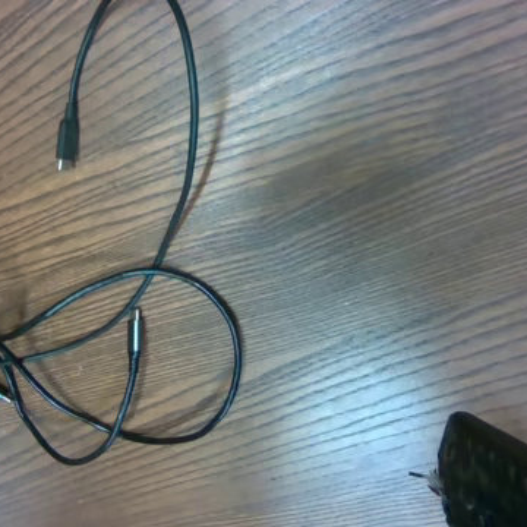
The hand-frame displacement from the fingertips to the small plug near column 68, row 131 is 90 millimetres left, 23 millimetres up and 226 millimetres forward.
